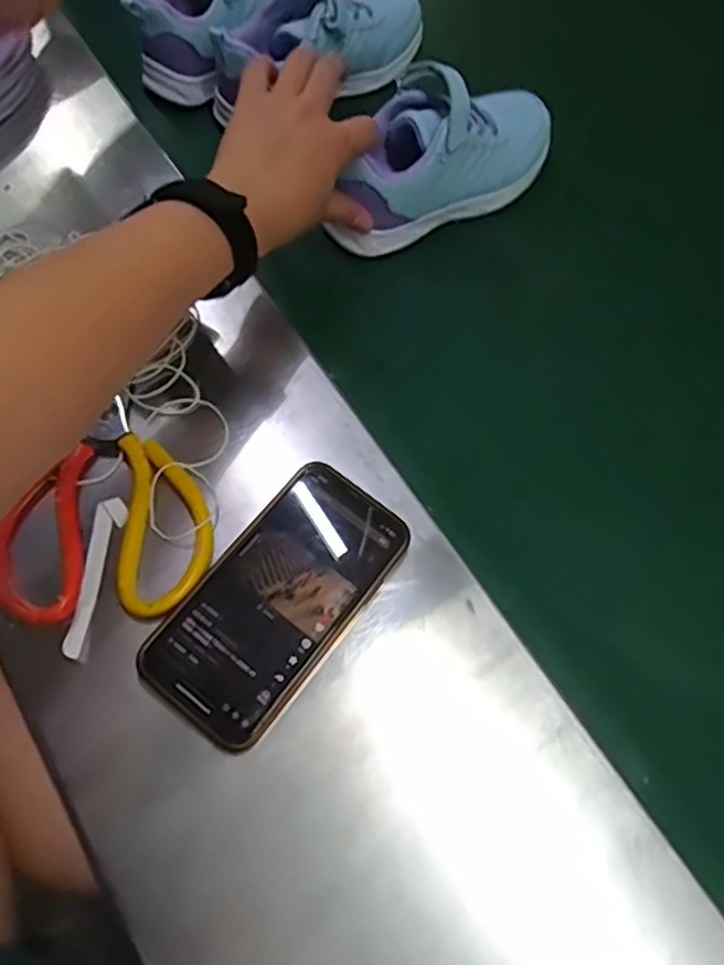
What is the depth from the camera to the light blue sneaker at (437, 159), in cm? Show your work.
Opposite edges: (458, 71), (353, 255)
Physical size across the view ≈ 15.4 cm
Size in pixels = √((458 − 353)² + (255 − 71)²) = 212 px
Focal length ≈ 670 px
Depth = focal length × physical size ÷ size in pixels = 670 × 15.4 ÷ 212 = 48.7 cm
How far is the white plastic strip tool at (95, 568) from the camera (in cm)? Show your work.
Opposite edges: (116, 497), (69, 660)
Physical size across the view ≈ 9.4 cm
Size in pixels = √((116 − 69)² + (660 − 497)²) = 170 px
Depth = focal length × physical size ÷ size in pixels = 670 × 9.4 ÷ 170 = 37.0 cm
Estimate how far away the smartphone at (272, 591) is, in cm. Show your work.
Opposite edges: (369, 494), (180, 713)
Physical size across the view ≈ 15.8 cm
Size in pixels = √((369 − 180)² + (713 − 494)²) = 289 px
Depth = focal length × physical size ÷ size in pixels = 670 × 15.8 ÷ 289 = 36.6 cm
